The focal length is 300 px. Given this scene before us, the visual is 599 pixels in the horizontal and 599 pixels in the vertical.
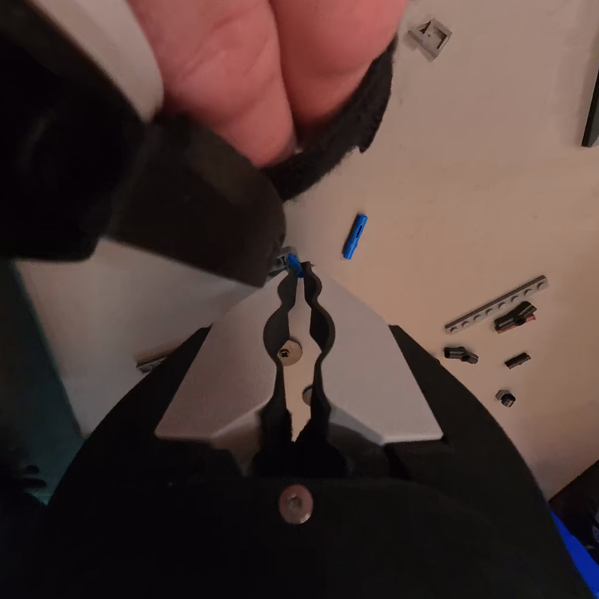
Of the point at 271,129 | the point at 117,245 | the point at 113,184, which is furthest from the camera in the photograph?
the point at 117,245

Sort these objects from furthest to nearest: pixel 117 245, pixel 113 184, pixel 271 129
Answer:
pixel 117 245 > pixel 271 129 > pixel 113 184

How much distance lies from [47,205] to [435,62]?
152 mm

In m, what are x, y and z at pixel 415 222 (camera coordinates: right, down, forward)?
(0.062, -0.041, 0.158)

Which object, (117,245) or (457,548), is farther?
(117,245)

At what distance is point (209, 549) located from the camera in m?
0.04

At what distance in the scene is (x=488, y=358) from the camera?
221 mm

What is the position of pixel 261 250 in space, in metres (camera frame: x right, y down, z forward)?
(-0.006, -0.008, 0.049)

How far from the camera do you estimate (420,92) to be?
126 millimetres

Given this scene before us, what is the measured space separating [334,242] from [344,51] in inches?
4.72

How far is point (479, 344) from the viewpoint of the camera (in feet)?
0.70

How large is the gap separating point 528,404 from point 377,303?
7.35 inches

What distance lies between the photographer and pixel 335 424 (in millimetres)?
70

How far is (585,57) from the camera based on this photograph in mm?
124

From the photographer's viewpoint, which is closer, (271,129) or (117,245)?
(271,129)

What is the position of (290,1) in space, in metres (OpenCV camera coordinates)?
(-0.001, -0.037, 0.037)

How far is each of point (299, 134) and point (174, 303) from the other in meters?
0.14

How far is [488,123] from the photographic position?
0.14m

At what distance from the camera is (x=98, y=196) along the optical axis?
2.5cm

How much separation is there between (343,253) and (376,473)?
0.403 ft

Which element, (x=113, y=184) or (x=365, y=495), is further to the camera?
(x=365, y=495)

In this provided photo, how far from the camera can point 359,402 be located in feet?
0.23

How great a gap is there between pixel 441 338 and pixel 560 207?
0.324ft
